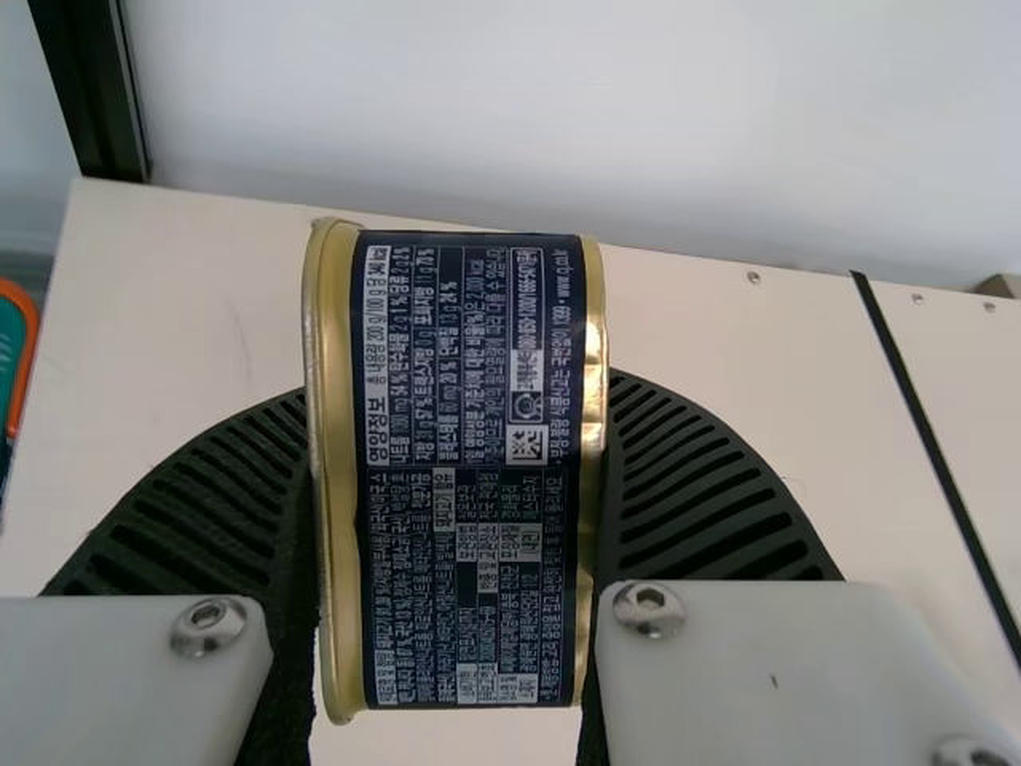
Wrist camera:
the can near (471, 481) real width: 4.6 cm
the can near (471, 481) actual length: 8.2 cm
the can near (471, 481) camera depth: 10.1 cm
